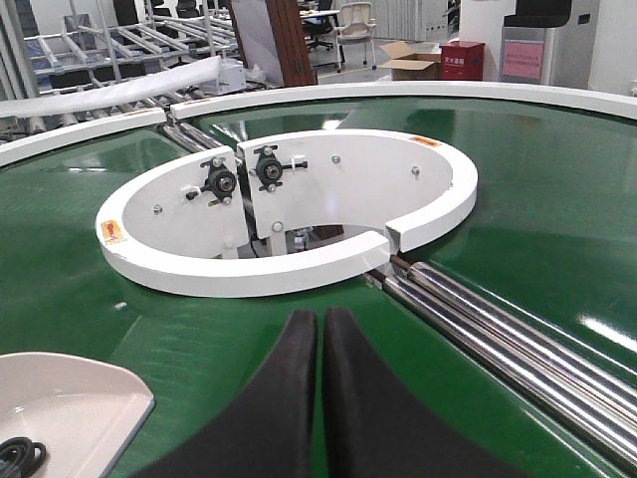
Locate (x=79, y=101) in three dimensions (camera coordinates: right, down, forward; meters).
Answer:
(-0.918, -0.465, 1.896)

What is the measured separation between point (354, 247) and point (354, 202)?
51.8 centimetres

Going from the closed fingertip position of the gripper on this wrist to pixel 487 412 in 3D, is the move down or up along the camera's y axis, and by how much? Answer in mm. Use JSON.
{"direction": "down", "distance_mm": 133}

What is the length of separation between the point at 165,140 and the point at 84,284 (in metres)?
0.710

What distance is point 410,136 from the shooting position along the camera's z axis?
1.027m

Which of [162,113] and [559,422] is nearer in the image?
[559,422]

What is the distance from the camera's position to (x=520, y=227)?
2.363 ft

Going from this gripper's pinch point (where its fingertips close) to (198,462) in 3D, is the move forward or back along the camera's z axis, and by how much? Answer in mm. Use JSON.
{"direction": "back", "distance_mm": 60}

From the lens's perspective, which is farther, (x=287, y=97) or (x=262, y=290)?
(x=287, y=97)

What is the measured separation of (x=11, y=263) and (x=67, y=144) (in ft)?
2.244

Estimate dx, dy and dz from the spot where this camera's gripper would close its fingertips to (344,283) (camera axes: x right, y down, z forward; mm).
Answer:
(33, 47, 497)

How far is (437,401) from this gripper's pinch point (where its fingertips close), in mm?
360

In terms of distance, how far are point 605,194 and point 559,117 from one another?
0.478 metres

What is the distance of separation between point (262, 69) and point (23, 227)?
154.4cm

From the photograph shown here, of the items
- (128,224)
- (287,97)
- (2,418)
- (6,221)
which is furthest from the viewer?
(287,97)

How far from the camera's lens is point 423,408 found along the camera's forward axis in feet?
0.249

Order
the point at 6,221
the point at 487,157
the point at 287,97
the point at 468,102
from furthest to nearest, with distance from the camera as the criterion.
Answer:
1. the point at 287,97
2. the point at 468,102
3. the point at 487,157
4. the point at 6,221

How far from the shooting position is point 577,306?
547mm

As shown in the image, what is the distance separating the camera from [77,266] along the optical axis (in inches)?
28.44

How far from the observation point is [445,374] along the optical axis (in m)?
0.467

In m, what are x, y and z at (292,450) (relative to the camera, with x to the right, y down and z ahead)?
(-0.003, 0.030, 0.064)

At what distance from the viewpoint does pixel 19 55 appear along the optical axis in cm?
216.8

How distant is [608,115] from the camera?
1.196 meters

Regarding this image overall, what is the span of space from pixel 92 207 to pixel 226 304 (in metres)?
0.469

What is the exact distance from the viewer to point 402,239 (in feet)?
2.134

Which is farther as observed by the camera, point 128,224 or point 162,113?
point 162,113

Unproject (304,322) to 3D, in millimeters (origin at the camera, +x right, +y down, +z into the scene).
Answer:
(-3, 22, 108)
